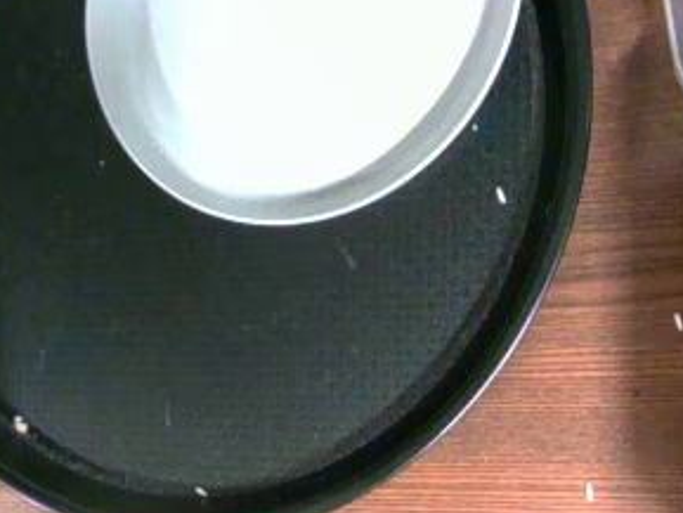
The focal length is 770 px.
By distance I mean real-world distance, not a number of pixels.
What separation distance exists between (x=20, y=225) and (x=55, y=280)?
0.034m

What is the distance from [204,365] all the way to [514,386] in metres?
0.134

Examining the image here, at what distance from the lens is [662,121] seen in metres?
0.301

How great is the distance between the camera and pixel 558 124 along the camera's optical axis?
0.978ft

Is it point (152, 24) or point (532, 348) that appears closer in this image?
point (532, 348)

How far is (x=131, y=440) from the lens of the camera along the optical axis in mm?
348

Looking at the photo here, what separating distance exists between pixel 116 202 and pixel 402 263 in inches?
5.46

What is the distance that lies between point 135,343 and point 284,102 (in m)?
0.129

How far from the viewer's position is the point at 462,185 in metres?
0.315

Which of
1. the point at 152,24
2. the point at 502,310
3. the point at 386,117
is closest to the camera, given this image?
the point at 502,310

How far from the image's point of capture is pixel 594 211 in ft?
1.003

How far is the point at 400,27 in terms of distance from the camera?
0.324 metres

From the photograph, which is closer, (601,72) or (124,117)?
(601,72)

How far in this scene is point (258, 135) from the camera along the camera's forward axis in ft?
1.105

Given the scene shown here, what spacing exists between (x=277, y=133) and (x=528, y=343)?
13.6 cm

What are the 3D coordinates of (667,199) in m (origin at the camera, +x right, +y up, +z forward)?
(0.120, 0.020, 0.299)

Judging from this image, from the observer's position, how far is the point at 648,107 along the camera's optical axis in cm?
30.3

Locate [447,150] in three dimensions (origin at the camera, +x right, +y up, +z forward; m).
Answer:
(0.041, 0.042, 0.316)

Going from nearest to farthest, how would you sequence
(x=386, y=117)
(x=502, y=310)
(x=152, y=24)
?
(x=502, y=310) → (x=386, y=117) → (x=152, y=24)

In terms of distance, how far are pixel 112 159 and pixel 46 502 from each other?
16.4 centimetres

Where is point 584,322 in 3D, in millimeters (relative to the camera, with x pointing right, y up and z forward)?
(93, -26, 304)

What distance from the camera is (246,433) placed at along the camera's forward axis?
0.334m
